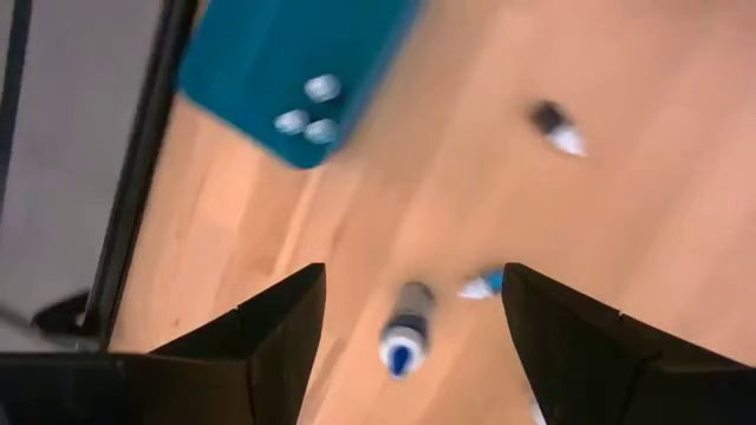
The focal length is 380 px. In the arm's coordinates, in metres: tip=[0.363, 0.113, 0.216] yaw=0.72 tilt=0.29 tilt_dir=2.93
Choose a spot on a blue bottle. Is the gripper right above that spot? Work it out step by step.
Blue bottle: at (405, 337)
Where the gripper would land: (441, 209)
Gap right in the picture ≈ -0.020 m
Gap up in the picture ≈ -0.079 m
Picture right, in the arm's axes = (cos(yaw), sin(yaw)) = (cos(0.72), sin(0.72)) = (0.752, 0.659)
Picture up, in the arm's axes = (-sin(yaw), cos(yaw)) = (-0.659, 0.752)
Move = gap right * picture right + gap up * picture up = -0.020 * (0.752, 0.659) + (-0.079) * (-0.659, 0.752) = (0.037, -0.073) m
New position = tip + move = (0.363, 0.113) + (0.037, -0.073) = (0.400, 0.040) m
Distance to move = sqrt(0.037^2 + (-0.073)^2) = 0.082 m
Lined up (within 0.02 m)? 0.082 >= 0.02, so no
